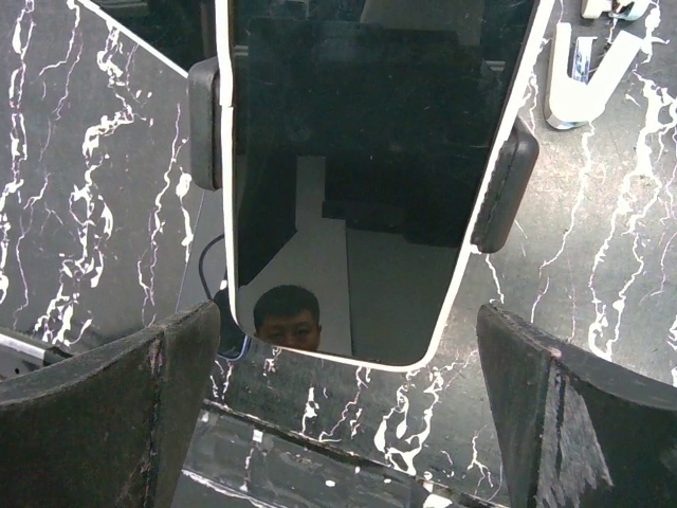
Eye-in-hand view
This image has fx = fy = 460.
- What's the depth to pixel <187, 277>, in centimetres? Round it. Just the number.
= 42
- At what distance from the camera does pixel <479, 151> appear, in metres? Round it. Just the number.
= 0.12
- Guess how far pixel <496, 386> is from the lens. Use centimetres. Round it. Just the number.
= 13
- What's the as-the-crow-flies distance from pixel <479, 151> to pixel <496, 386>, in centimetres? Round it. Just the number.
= 6
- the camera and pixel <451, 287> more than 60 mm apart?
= Yes.
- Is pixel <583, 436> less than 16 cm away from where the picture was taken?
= Yes.
